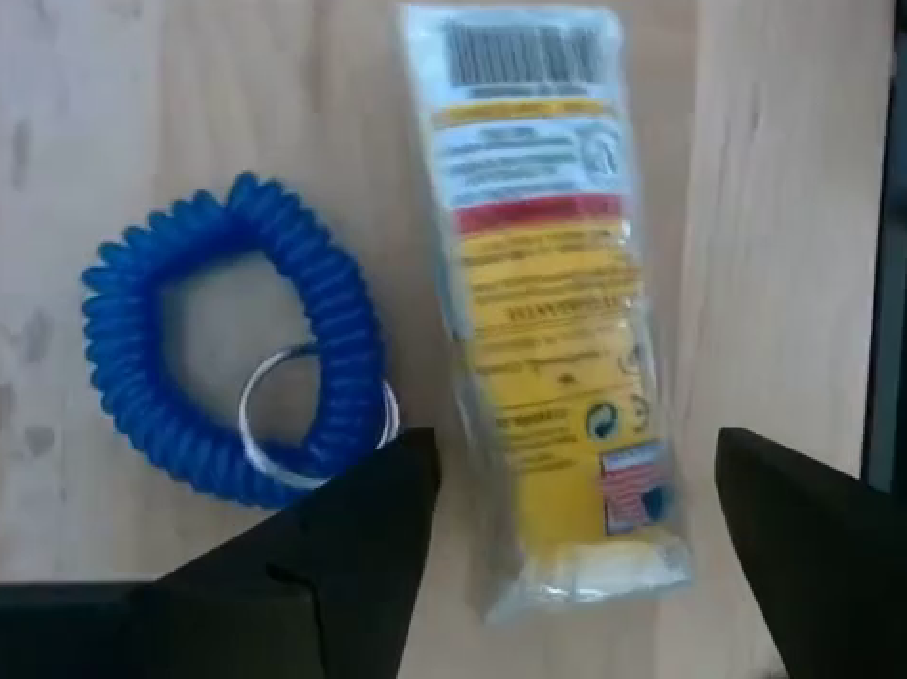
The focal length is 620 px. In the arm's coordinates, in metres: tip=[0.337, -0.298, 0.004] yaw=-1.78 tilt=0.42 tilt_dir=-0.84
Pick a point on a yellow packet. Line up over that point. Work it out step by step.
Yellow packet: at (546, 297)
Going straight down, the gripper lands at: (573, 449)
Error right in the image ≈ -0.009 m
Error up in the image ≈ 0.026 m
Image right, in the arm's axes = (cos(yaw), sin(yaw)) = (cos(-1.78), sin(-1.78)) = (-0.208, -0.978)
Image up, in the arm's axes = (-sin(yaw), cos(yaw)) = (0.978, -0.208)
Move = error right × image right + error up × image up = -0.009 × (-0.208, -0.978) + 0.026 × (0.978, -0.208) = (0.027, 0.003) m
New position = tip + move = (0.337, -0.298) + (0.027, 0.003) = (0.364, -0.295) m
Length of the move = √(0.027² + 0.003²) = 0.027 m
Already lined up (within 0.02 m)? 0.027 ≥ 0.02, so no
